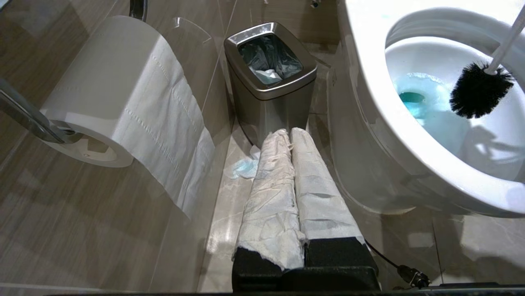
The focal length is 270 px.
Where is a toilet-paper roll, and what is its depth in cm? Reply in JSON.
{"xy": [121, 98], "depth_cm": 18.5}
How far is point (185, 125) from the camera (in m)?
0.267
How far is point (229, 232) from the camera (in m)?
0.742
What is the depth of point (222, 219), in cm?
76.1
